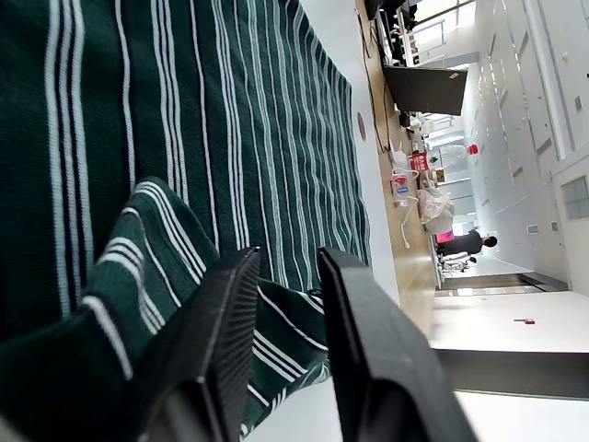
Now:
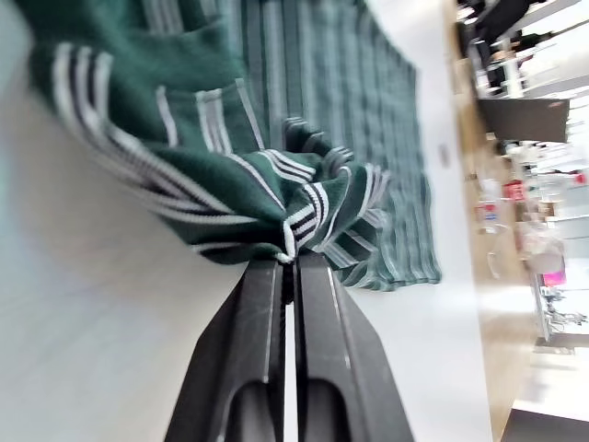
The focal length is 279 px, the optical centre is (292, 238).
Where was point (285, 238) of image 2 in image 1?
moved
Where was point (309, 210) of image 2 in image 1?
moved
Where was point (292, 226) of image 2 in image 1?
moved
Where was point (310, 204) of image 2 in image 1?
moved
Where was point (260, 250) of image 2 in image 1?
moved
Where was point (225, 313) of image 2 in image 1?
on the gripper
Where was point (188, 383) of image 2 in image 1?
on the gripper
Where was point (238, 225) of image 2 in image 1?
moved
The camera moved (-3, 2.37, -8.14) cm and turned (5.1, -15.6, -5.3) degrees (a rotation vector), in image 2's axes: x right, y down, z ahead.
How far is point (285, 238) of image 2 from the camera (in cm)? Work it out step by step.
Match in image 1: it moved, so can't triangulate
Depth by eye ≈ 8.8 cm
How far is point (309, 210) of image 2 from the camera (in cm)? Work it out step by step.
Match in image 1: it moved, so can't triangulate
Depth by eye ≈ 10.0 cm
